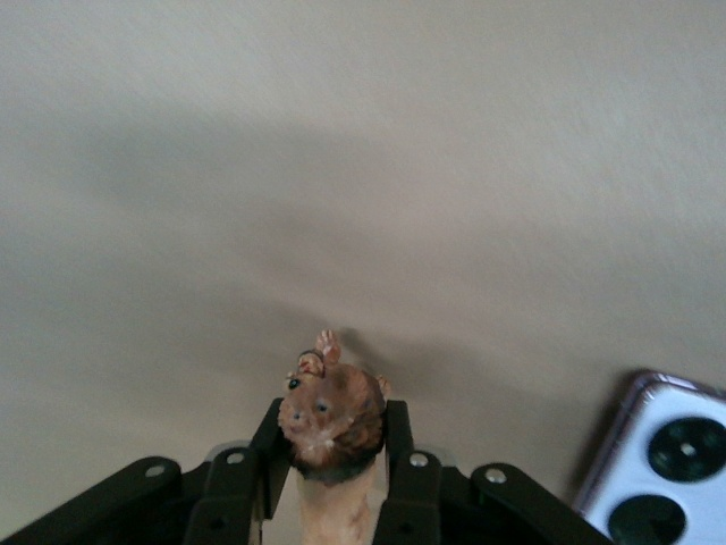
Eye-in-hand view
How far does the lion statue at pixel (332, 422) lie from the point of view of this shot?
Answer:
Its depth is about 4.8 inches.
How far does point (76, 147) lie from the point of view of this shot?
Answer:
Its depth is about 7.6 inches.
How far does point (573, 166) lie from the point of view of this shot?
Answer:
Its depth is about 6.5 inches.
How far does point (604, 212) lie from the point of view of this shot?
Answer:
Its depth is about 6.6 inches.
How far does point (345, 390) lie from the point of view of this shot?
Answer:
Its depth is about 5.1 inches.
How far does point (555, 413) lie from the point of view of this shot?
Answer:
Its depth is about 7.5 inches.
